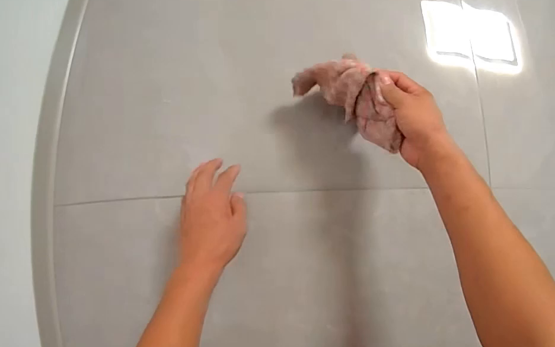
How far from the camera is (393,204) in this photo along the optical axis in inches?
20.87

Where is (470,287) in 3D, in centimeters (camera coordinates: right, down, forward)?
(19.8, 11.4, 32.4)

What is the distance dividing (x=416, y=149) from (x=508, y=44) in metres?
0.42

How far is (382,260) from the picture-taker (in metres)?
0.52

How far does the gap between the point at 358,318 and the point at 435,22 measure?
54.4 centimetres

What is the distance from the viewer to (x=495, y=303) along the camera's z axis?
0.28 meters

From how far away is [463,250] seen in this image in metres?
0.34

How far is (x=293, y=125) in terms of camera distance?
0.58m

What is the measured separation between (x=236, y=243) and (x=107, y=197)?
295 mm

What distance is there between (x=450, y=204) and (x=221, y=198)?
27.4 centimetres

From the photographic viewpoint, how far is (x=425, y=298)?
1.624ft

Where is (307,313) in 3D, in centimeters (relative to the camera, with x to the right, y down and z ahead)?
(4.3, 21.2, 52.3)

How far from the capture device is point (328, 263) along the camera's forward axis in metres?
0.53

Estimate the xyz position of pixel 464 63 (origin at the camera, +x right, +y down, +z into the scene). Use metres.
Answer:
(0.328, -0.212, 0.578)

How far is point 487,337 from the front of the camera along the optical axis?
0.29 m

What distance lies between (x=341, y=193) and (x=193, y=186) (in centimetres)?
21.8

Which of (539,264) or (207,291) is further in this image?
(207,291)

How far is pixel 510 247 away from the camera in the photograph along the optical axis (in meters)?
0.28

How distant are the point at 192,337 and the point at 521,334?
0.32 m
